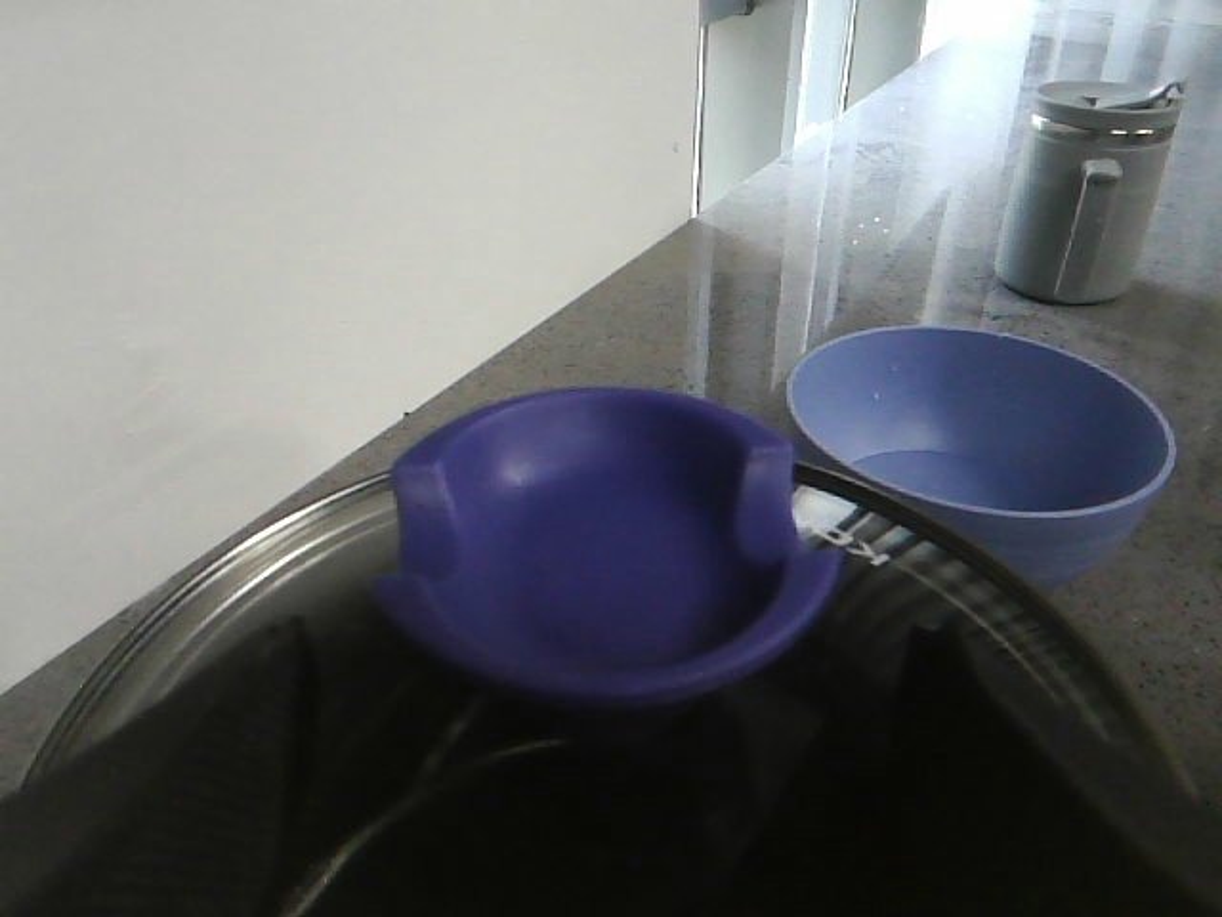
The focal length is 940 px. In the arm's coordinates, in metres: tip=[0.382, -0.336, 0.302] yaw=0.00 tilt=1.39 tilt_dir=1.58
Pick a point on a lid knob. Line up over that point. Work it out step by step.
Lid knob: at (610, 543)
Going straight down, the gripper lands at: (608, 687)
Error right in the image ≈ 0.001 m
Error up in the image ≈ 0.021 m
Image right, in the arm's axes = (cos(yaw), sin(yaw)) = (cos(0.00), sin(0.00)) = (1.000, 0.000)
Image up, in the arm's axes = (-sin(yaw), cos(yaw)) = (0.000, 1.000)
Move = error right × image right + error up × image up = 0.001 × (1.000, 0.000) + 0.021 × (0.000, 1.000) = (0.001, 0.021) m
Goal = tip + move = (0.382, -0.336) + (0.001, 0.021) = (0.383, -0.315) m
Distance to move = √(0.001² + 0.021²) = 0.021 m
Already lined up (within 0.02 m)? 0.021 ≥ 0.02, so no
